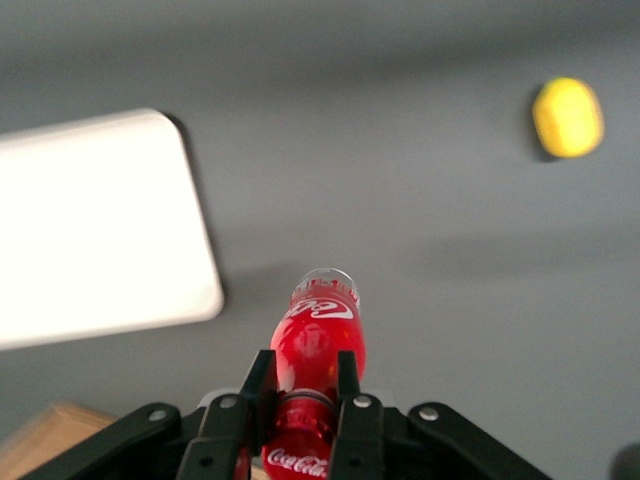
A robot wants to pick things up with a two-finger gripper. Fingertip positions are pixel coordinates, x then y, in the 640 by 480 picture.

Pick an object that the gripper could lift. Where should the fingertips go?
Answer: [[522, 134], [601, 107]]

